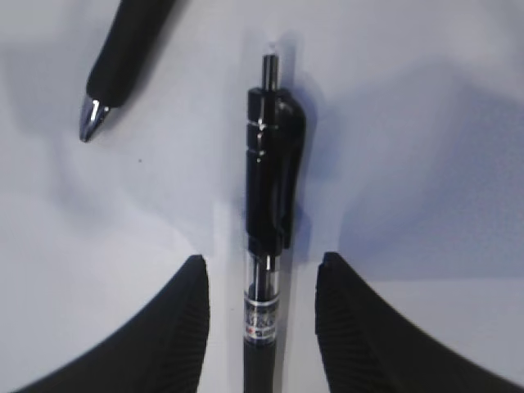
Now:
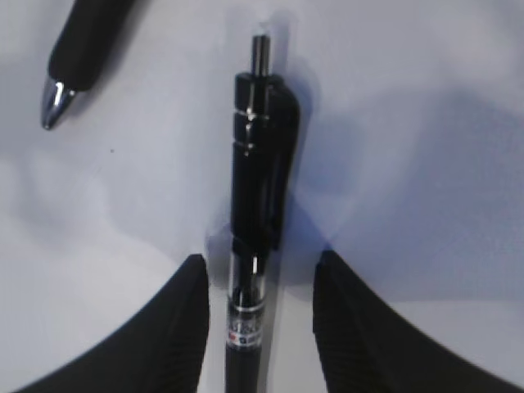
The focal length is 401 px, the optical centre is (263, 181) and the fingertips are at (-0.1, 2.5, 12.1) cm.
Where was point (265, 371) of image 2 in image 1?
[281, 362]
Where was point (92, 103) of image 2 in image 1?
[124, 117]
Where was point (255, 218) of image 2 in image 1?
[267, 218]
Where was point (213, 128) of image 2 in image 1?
[229, 137]
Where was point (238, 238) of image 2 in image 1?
[253, 237]
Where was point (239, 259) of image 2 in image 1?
[254, 257]
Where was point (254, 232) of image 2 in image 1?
[267, 231]
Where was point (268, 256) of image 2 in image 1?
[280, 253]
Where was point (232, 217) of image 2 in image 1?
[246, 218]
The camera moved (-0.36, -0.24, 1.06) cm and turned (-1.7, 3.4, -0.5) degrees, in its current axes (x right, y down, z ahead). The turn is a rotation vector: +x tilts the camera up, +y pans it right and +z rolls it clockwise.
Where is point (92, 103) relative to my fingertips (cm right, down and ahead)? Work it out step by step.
Same point in image 1: (124, 117)
Lens distortion: small
Corrected for the turn = (124, 117) rotated by (1.7, -3.4, 0.5) degrees = (97, 102)
Shift in x = 97 - 92 = 5 px, too small to triangulate
Estimated depth ≈ 10.9 cm
Right of the camera = (x - centre x) × depth / focal length = (92 - 263) × 10.9 / 401 = -4.6 cm
Down from the camera = (y - centre y) × depth / focal length = (103 - 181) × 10.9 / 401 = -2.1 cm
Offset = (right, down, depth) - fingertips = (-4.6, -2.1, 10.9) - (-0.1, 2.5, 12.1) = (-4.5, -4.6, -1.2) cm
Would closing now pinch that exact spot? no
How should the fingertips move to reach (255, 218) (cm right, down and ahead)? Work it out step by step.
Same point in image 1: (267, 218)
Lens distortion: small
Corrected for the turn = (267, 218) rotated by (1.7, -3.4, 0.5) degrees = (243, 206)
Shift in x = 243 - 255 = -12 px
Pixels from centre = 243 - 263 = -20 px
Depth = (focal length × move right - pixels from centre × move ahead) / shift = (401 × (-0.36) - (-20) × 1.06) / (-12) = (-144.36 - (-21.2)) / (-12) = -123.16 / (-12) = 10.3 cm
Right of the camera = (x - centre x) × depth / focal length = (255 - 263) × 10.3 / 401 = -0.2 cm
Down from the camera = (y - centre y) × depth / focal length = (218 - 181) × 10.3 / 401 = 1.0 cm
Offset = (right, down, depth) - fingertips = (-0.2, 1.0, 10.3) - (-0.1, 2.5, 12.1) = (-0.1, -1.5, -1.8) cm
Would closing now pinch that exact spot? no
